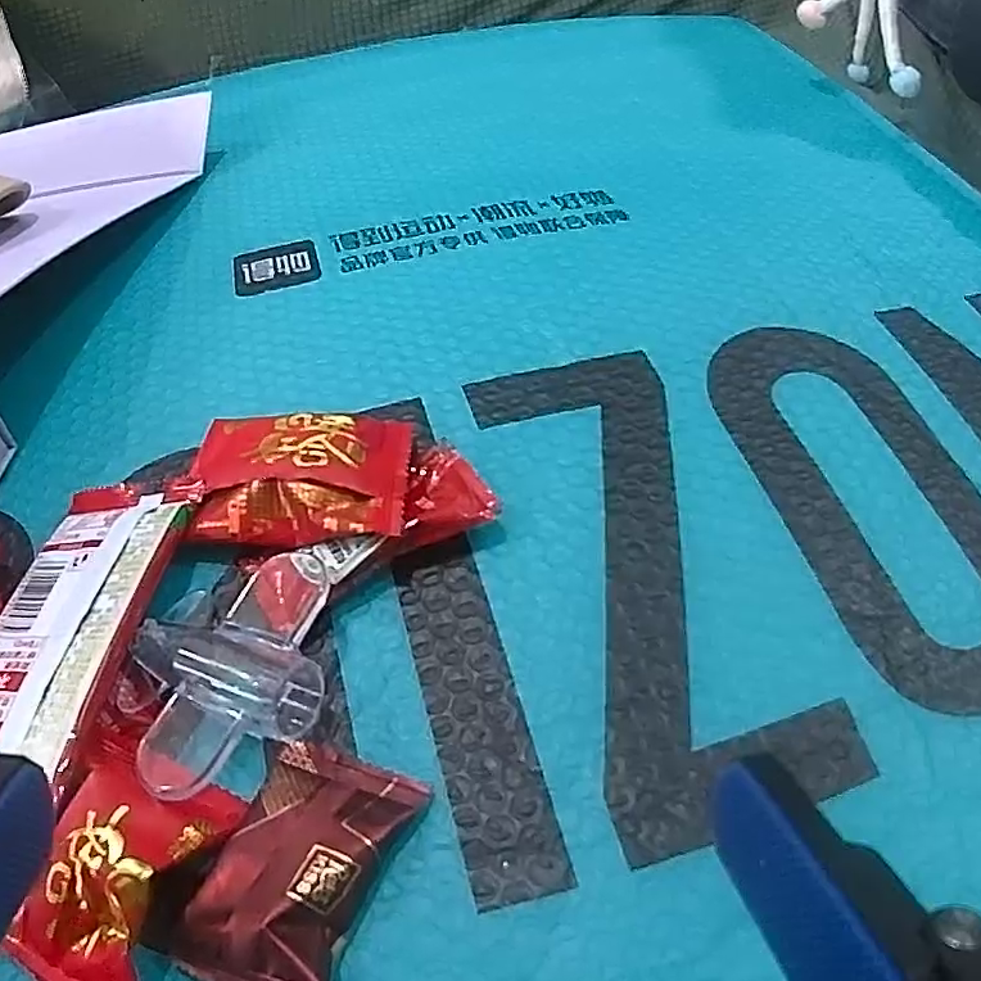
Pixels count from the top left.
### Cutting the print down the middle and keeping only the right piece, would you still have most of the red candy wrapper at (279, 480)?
no

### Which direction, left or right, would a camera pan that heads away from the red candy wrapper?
right

